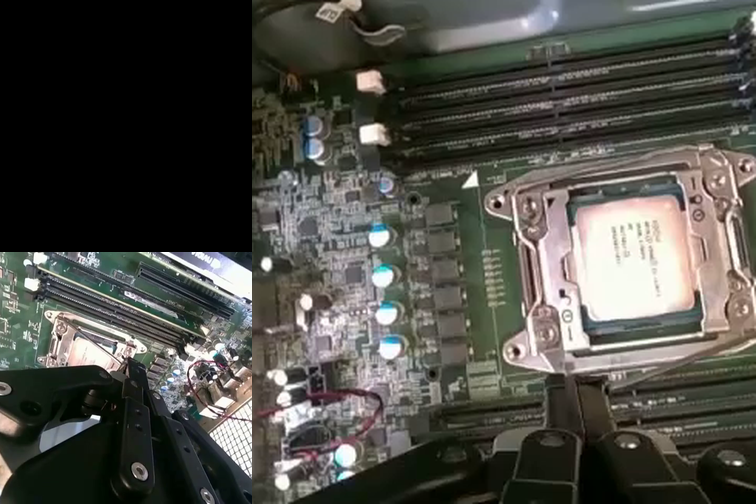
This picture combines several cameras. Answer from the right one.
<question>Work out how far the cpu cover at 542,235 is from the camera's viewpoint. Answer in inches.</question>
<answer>Close to 8.8 in.</answer>
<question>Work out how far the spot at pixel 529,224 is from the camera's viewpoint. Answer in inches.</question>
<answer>Close to 8.8 in.</answer>
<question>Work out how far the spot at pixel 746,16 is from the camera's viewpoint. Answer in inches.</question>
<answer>Close to 8.3 in.</answer>
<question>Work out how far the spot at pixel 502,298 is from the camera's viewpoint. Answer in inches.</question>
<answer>Close to 9.0 in.</answer>
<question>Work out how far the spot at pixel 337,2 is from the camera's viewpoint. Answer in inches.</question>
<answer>Close to 7.6 in.</answer>
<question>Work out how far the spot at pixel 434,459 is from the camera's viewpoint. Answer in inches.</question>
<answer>Close to 4.2 in.</answer>
